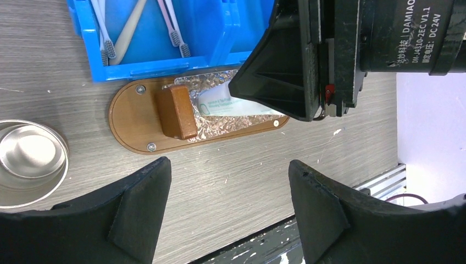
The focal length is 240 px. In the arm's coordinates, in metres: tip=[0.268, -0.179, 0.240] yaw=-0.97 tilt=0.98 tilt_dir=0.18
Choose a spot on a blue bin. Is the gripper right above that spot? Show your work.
Blue bin: at (223, 25)
Spot straight below the gripper: (153, 145)
Offset right in the image ≈ 0.056 m
Offset up in the image ≈ 0.140 m
Image right, in the arm's axes = (cos(yaw), sin(yaw)) = (cos(-0.97), sin(-0.97)) = (0.565, -0.825)
Image up, in the arm's axes = (-sin(yaw), cos(yaw)) = (0.825, 0.565)
Move = offset right × image right + offset up × image up = 0.056 × (0.565, -0.825) + 0.140 × (0.825, 0.565) = (0.147, 0.033) m
Goal = tip + move = (0.268, -0.179) + (0.147, 0.033) = (0.415, -0.146) m
Length of the move = √(0.147² + 0.033²) = 0.151 m
Lined up (within 0.02 m)? 0.151 ≥ 0.02, so no
